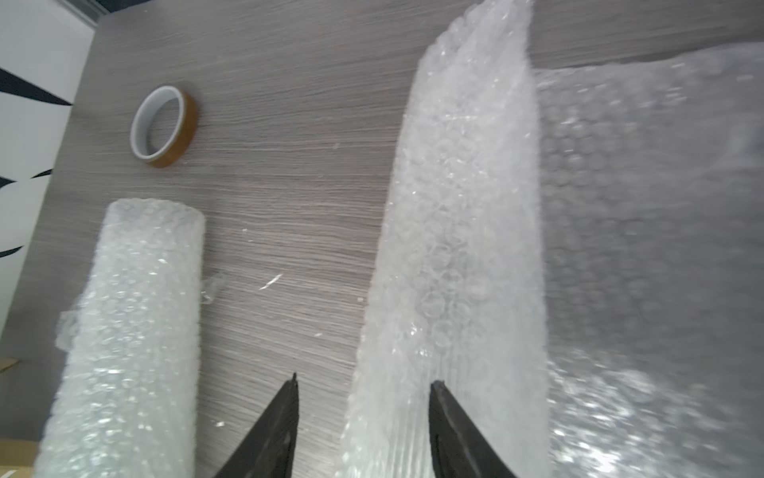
Swiping the tape roll at x=165, y=93 toward the gripper: left or right, from the camera's view?
1) right 2) left
1
To tap the tape roll at x=165, y=93 on the edge nearest to the gripper, which edge should the gripper aim for, left or right as seen by the camera?
1) right 2) left
1
